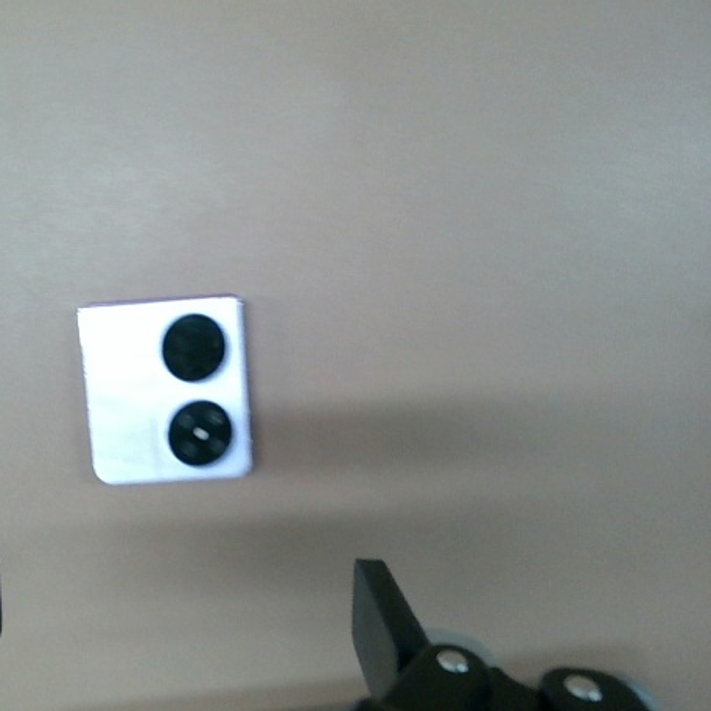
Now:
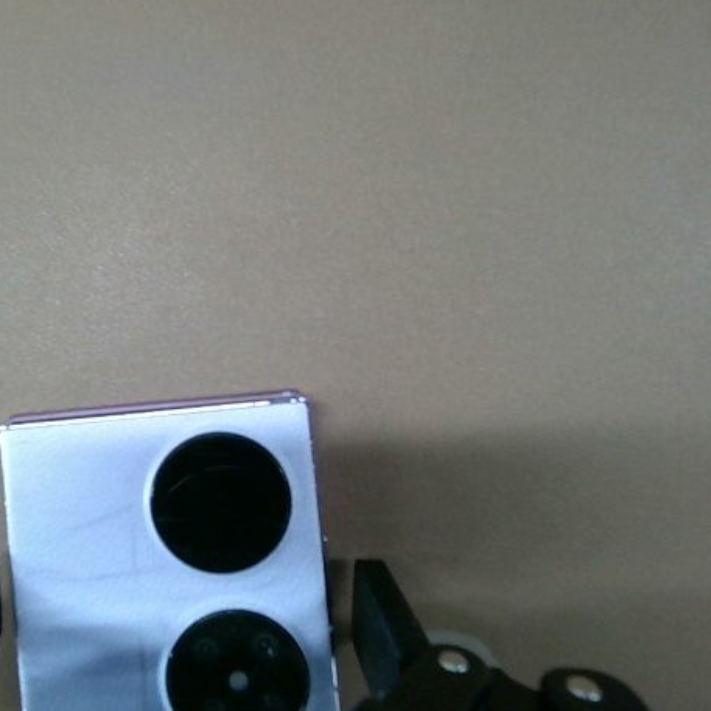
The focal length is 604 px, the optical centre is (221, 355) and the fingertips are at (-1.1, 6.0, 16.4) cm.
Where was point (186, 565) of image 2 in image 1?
[177, 378]
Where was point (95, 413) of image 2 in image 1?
[130, 302]
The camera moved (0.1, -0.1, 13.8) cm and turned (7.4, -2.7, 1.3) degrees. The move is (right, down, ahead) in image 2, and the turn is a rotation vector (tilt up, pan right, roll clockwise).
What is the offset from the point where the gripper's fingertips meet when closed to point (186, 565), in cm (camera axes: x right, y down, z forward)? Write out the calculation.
Same point in image 1: (177, 378)
Lens distortion: small
Without the rotation = (177, 378) rotated by (-7.4, 2.7, -1.3) degrees = (207, 457)
Shift in y = 457 − 565 = -108 px
Pixels from centre = 457 − 355 = 102 px
Depth = (focal length × move down − pixels from centre × move ahead) ÷ shift = (604 × (-0.1) − 102 × 13.8) ÷ (-108) = (-60.4 − 1407.6) ÷ (-108) = -1468 ÷ (-108) = 13.6 cm
Right of the camera = (x − centre x) × depth ÷ focal length = (186 − 221) × 13.6 ÷ 604 = -0.8 cm
Down from the camera = (y − centre y) × depth ÷ focal length = (565 − 355) × 13.6 ÷ 604 = 4.7 cm
From the fingertips = (right, down, depth) − fingertips = (-0.8, 4.7, 13.6) − (-1.1, 6.0, 16.4) = (0.3, -1.3, -2.8) cm
Would the fingertips close on that exact spot? maybe
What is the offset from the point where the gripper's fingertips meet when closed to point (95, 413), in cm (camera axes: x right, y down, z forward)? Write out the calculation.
Same point in image 1: (130, 302)
Lens distortion: small
Without the rotation = (130, 302) rotated by (-7.4, 2.7, -1.3) degrees = (159, 382)
Shift in x = 159 − 95 = 64 px
Pixels from centre = 159 − 221 = -62 px
Depth = (focal length × move right − pixels from centre × move ahead) ÷ shift = (604 × 0.1 − (-62) × 13.8) ÷ 64 = (60.4 − (-855.6)) ÷ 64 = 916 ÷ 64 = 14.3 cm
Right of the camera = (x − centre x) × depth ÷ focal length = (95 − 221) × 14.3 ÷ 604 = -3.0 cm
Down from the camera = (y − centre y) × depth ÷ focal length = (413 − 355) × 14.3 ÷ 604 = 1.4 cm
From the fingertips = (right, down, depth) − fingertips = (-3.0, 1.4, 14.3) − (-1.1, 6.0, 16.4) = (-1.9, -4.6, -2.1) cm
Would the fingertips close on that exact spot? no
